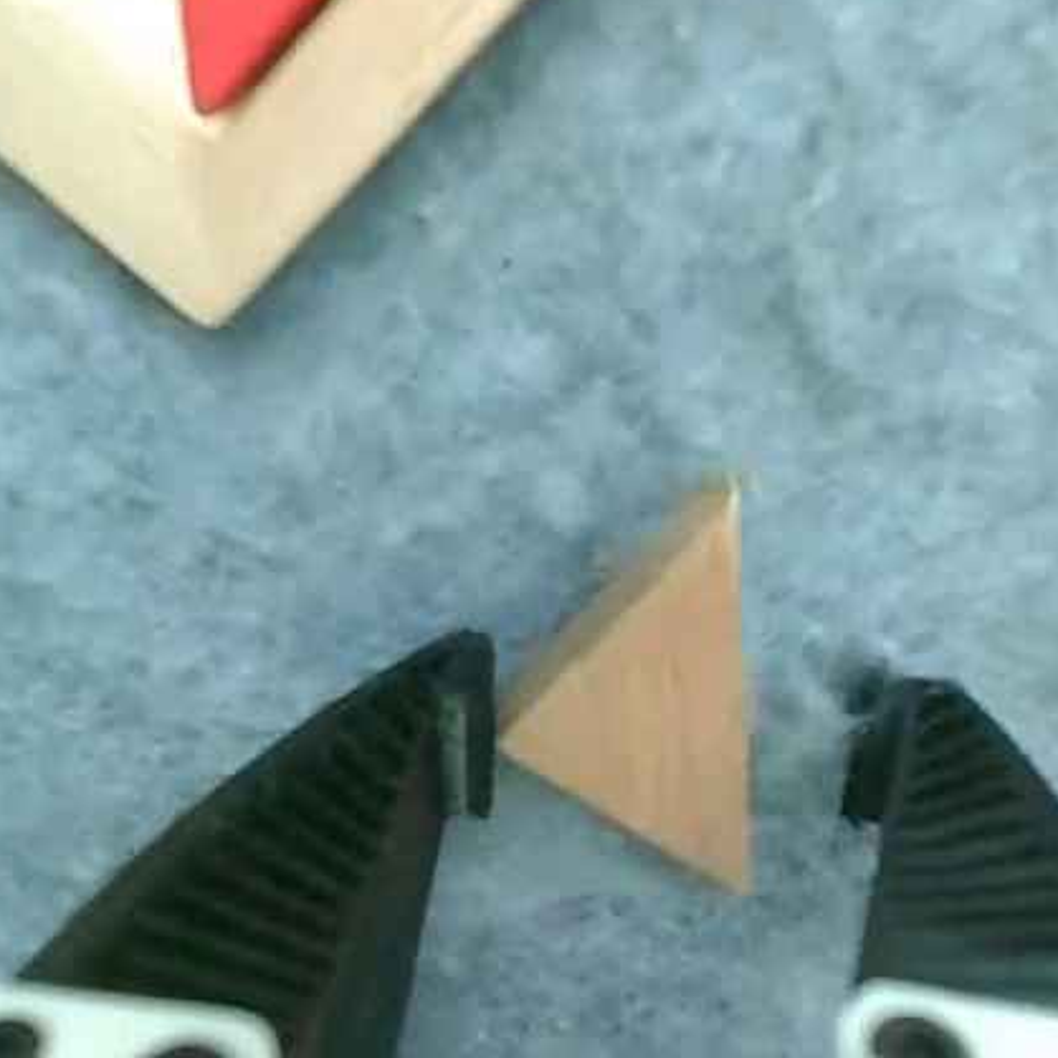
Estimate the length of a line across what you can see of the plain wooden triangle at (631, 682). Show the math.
Actual size ~ 2.3 cm
Opposite edges: (515, 682), (747, 682)
Size in pixels = 747 - 515 = 232 px
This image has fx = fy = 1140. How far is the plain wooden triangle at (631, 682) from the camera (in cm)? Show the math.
Distance from the camera = focal length * actual size / size in pixels = 1140 * 2.3 / 232 = 11.3 cm
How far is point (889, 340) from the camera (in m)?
0.102
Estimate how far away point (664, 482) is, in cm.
10.8
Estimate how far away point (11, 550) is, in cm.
11.1
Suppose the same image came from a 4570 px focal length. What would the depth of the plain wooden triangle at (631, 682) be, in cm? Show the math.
Distance from the camera = focal length * actual size / size in pixels = 4570 * 2.3 / 232 = 45.3 cm
